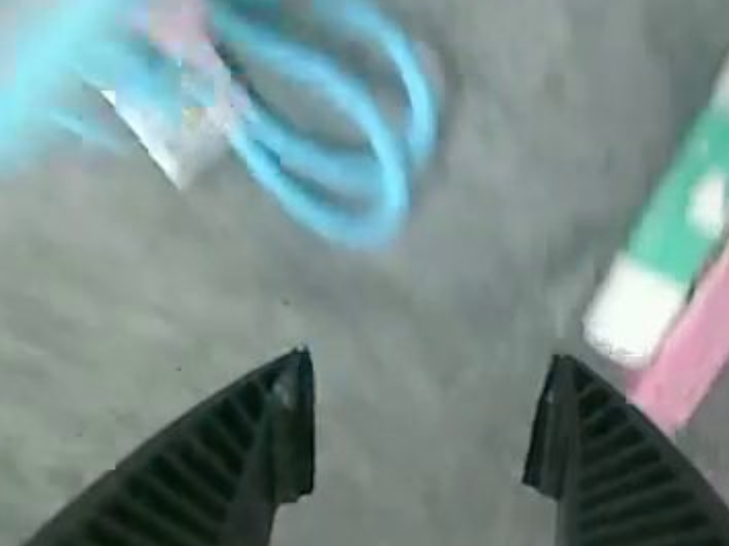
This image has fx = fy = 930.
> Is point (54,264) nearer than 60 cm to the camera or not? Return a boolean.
True
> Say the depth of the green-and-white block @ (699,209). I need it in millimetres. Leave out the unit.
229
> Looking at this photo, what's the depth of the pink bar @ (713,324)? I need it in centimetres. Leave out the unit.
23.8
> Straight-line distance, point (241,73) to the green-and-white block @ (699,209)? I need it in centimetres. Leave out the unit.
12.0
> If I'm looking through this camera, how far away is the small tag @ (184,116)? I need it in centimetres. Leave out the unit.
23.6
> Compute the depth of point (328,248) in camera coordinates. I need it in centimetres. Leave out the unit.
24.6
